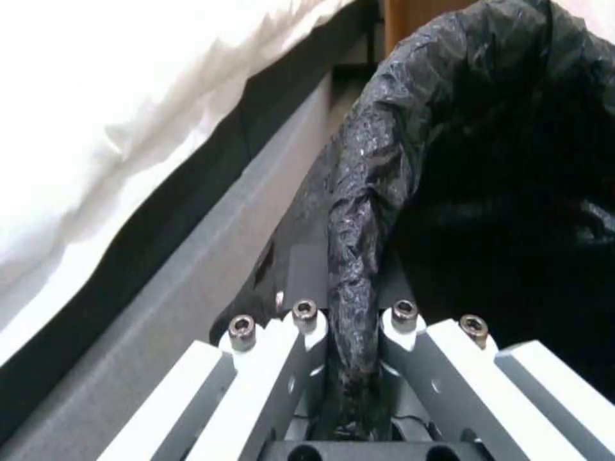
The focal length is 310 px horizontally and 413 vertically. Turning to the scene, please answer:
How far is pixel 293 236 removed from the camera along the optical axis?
131 mm

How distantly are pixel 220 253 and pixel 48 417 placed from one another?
229 millimetres

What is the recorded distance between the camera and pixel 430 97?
5.07 inches

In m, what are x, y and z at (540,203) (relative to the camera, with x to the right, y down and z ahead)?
(0.134, -0.013, 0.181)

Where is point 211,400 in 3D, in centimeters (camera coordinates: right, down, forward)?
(-2.4, 3.1, 7.8)

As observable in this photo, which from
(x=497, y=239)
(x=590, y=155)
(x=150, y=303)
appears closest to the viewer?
(x=590, y=155)

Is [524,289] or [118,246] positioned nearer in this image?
[524,289]

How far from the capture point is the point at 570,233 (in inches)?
7.14

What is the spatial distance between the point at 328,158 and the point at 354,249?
4.4 cm

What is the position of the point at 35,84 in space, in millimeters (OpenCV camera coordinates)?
(-173, -71, 198)

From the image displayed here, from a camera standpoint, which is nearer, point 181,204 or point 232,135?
point 181,204

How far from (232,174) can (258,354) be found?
1.452 feet

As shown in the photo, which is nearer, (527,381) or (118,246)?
(527,381)

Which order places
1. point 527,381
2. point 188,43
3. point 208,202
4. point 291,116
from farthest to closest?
1. point 291,116
2. point 208,202
3. point 188,43
4. point 527,381

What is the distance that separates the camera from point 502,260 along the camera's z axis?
19.4 cm

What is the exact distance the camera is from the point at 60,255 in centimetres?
22.9

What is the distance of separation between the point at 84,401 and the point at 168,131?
218 mm

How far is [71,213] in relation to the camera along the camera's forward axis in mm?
231

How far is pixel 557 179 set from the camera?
173 millimetres

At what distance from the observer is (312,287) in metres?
0.105

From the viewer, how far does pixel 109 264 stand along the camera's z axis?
325 mm

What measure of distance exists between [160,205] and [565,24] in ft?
1.226

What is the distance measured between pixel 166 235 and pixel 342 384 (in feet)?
1.151
